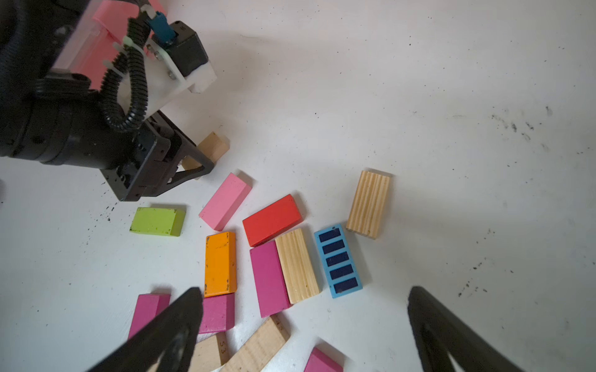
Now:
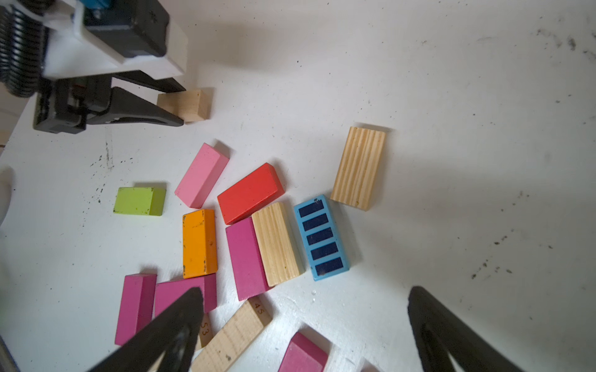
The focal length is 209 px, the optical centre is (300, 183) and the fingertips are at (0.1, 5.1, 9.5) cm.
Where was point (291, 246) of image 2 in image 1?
[312, 267]
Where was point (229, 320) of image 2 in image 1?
[251, 337]
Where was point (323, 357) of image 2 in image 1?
[340, 368]
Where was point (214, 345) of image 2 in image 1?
[235, 362]
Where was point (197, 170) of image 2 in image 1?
[223, 196]
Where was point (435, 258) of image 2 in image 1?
[430, 279]
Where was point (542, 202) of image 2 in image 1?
[504, 238]
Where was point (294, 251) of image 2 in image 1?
[314, 271]
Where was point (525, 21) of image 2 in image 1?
[483, 107]
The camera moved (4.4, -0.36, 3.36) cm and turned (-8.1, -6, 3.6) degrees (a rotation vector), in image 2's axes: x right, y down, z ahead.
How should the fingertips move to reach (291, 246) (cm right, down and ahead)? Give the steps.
Same point in image 1: (312, 267)
Lens distortion: small
With the camera's turn undone = (312, 267) rotated by (8.1, 6, -3.6) degrees = (337, 234)
Shift in x = 337 - 291 = 46 px
Pixels from centre = 337 - 300 = 37 px
Depth = (focal length * move right - pixels from centre * move ahead) / shift = (209 * 4.4 - 37 * 3.36) / 46 = (919.6 - 124.32) / 46 = 795.28 / 46 = 17.3 cm
Right of the camera ~ -0.7 cm
Down from the camera ~ 4.9 cm
Offset = (right, down, depth) - fingertips = (-0.7, 4.9, 17.3) - (0.1, 5.1, 9.5) = (-0.8, -0.2, 7.8) cm
Would closing now pinch that exact spot? no
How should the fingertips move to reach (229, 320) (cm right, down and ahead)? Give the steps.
Same point in image 1: (251, 337)
Lens distortion: small
With the camera's turn undone = (251, 337) rotated by (8.1, 6, -3.6) degrees = (285, 295)
Shift in x = 285 - 229 = 56 px
Pixels from centre = 285 - 300 = -15 px
Depth = (focal length * move right - pixels from centre * move ahead) / shift = (209 * 4.4 - (-15) * 3.36) / 56 = (919.6 - (-50.4)) / 56 = 970 / 56 = 17.3 cm
Right of the camera ~ -5.9 cm
Down from the camera ~ 10.6 cm
Offset = (right, down, depth) - fingertips = (-5.9, 10.6, 17.3) - (0.1, 5.1, 9.5) = (-6.0, 5.5, 7.8) cm
Would closing now pinch that exact spot? no
